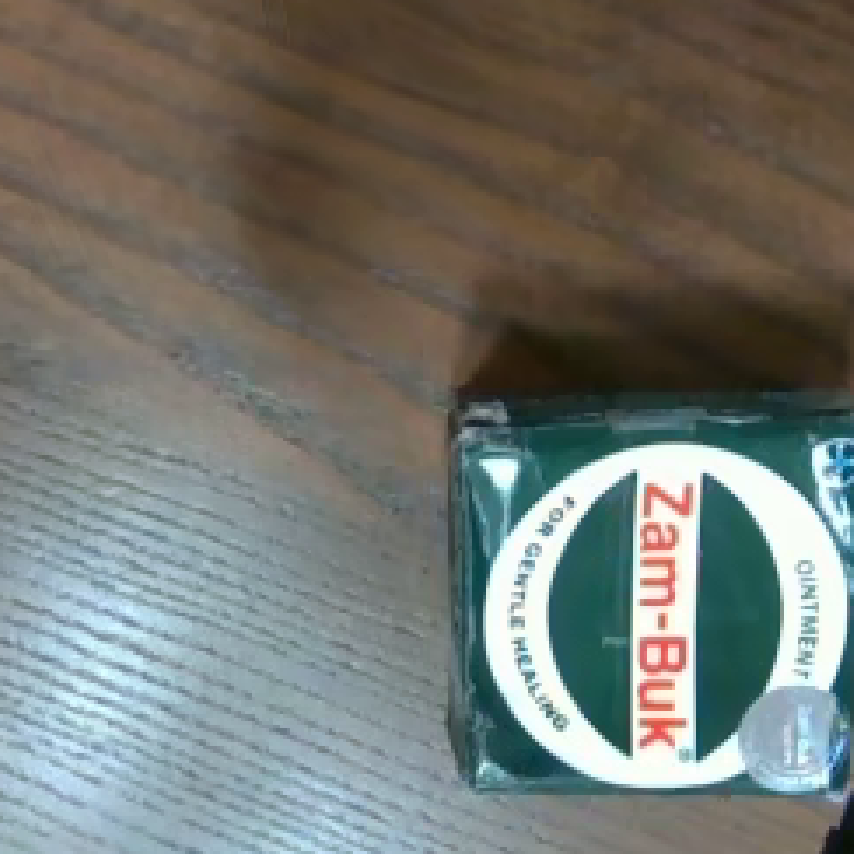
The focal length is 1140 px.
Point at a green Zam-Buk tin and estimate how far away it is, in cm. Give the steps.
Pixel: (656, 509)
Opposite edges: (666, 397), (666, 789)
Size in the image = 789 - 397 = 392 px
Real size ~ 6.2 cm
Depth = focal length * real size / size in the image = 1140 * 6.2 / 392 = 18.0 cm
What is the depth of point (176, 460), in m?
0.20
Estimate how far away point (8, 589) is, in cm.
21.4
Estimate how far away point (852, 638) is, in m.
0.17
